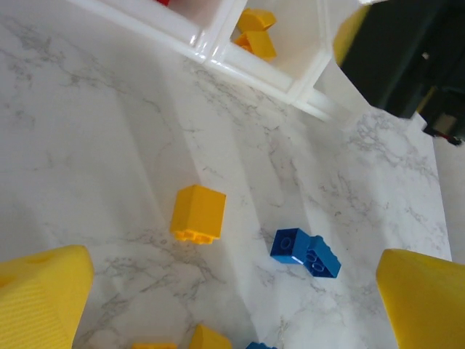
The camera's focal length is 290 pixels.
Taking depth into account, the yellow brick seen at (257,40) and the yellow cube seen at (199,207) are 20.5 cm apart.
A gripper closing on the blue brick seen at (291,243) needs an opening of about 3.5 cm.
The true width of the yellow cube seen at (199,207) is 4.4 cm.
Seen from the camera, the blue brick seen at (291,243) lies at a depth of 29.1 cm.
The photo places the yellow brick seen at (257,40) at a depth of 31.7 cm.
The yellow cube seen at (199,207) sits 22.8 cm from the camera.
